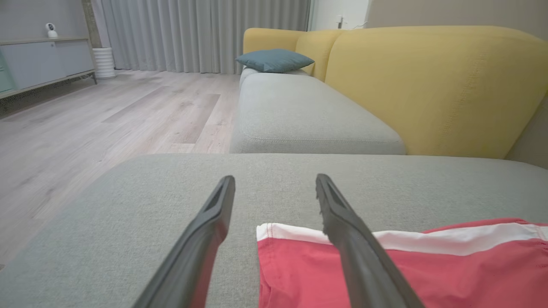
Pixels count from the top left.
The distance between the lens and the pale wooden floor at (106, 120) is 1.48 m.
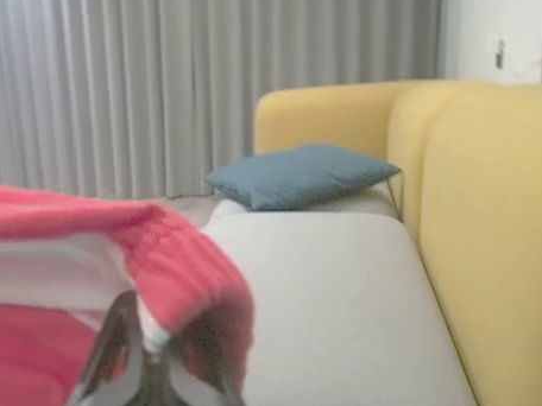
The distance between the lens and the blue cushion at (298, 177) is 1.83 m.
